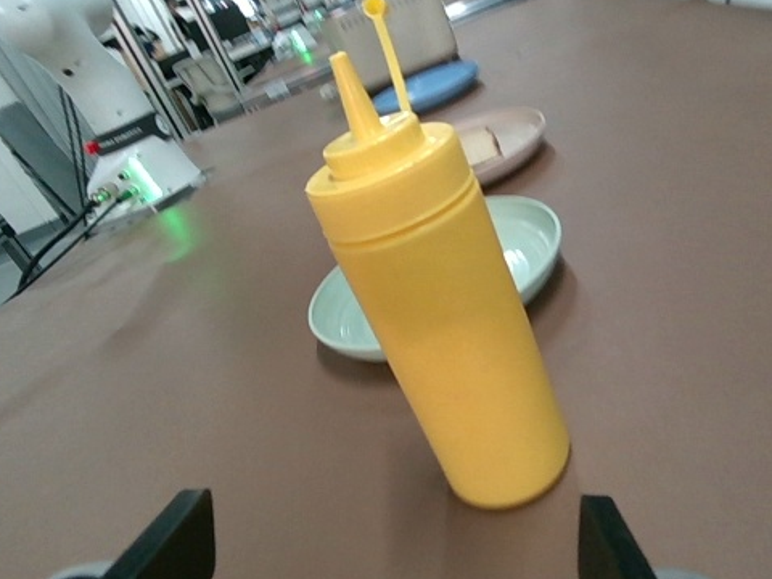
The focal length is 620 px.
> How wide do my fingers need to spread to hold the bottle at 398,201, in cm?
5.7 centimeters
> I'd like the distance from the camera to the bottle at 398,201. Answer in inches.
8.1 inches
